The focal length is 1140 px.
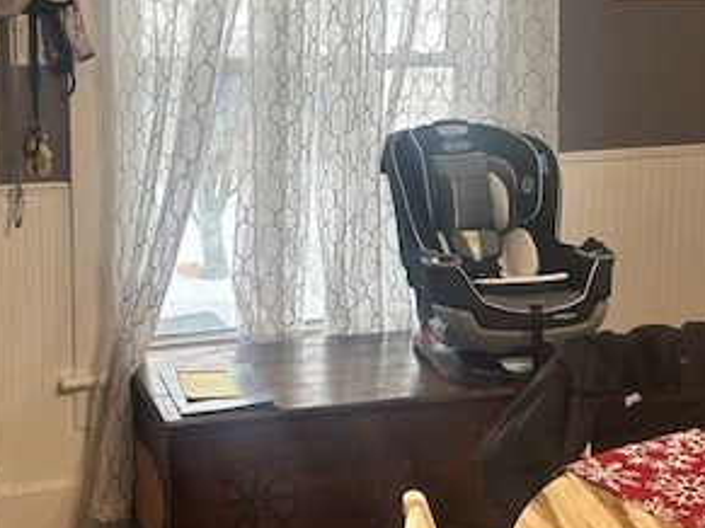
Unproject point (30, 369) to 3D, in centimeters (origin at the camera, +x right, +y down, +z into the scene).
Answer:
(-84, 28, 295)

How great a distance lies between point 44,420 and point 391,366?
3.01 ft

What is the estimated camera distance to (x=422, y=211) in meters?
2.93

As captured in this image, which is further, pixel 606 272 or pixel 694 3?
pixel 694 3

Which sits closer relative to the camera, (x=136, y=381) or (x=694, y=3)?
(x=136, y=381)

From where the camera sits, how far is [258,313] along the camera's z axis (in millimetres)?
3067

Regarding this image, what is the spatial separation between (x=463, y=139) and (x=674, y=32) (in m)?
0.97

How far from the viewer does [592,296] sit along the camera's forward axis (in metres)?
2.90

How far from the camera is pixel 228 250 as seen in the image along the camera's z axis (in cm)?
305

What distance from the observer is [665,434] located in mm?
2195

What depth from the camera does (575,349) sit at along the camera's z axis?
2.18 meters

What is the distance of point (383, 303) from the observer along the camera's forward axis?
10.5 ft

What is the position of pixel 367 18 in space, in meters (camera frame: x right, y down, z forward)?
(0.04, -0.64, 2.98)

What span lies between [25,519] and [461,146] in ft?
4.94

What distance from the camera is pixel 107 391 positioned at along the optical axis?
2973 mm

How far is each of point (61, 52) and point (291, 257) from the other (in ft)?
2.67

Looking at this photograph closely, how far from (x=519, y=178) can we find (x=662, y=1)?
0.91 metres

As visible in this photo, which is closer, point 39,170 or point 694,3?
point 39,170

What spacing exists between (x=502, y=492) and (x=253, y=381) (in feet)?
2.93

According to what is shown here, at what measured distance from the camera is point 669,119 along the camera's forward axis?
11.9 ft

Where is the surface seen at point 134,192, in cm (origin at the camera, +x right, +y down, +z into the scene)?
(-55, -18, 286)
